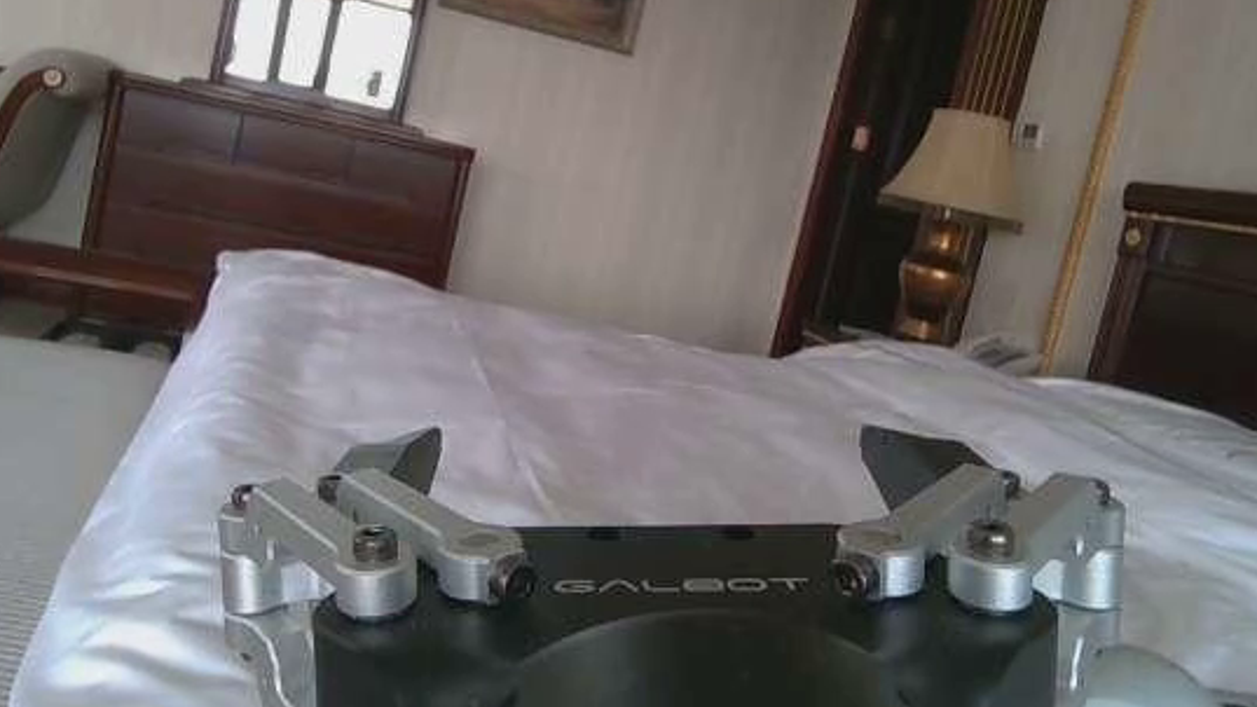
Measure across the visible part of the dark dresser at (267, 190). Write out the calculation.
Real span ≈ 114.3 cm
Edge pixels: (100, 155), (455, 230)
Span in the image = √((455 − 100)² + (230 − 155)²) = 363 px
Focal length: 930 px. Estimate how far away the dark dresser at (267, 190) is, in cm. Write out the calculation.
Distance = focal length × real span / span in the image = 930 × 114.3 / 363 = 292.8 cm
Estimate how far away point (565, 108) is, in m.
3.788
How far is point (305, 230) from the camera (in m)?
3.085
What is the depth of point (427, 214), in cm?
319.8
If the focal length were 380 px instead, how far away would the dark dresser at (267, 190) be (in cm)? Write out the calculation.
Distance = focal length × real span / span in the image = 380 × 114.3 / 363 = 119.7 cm
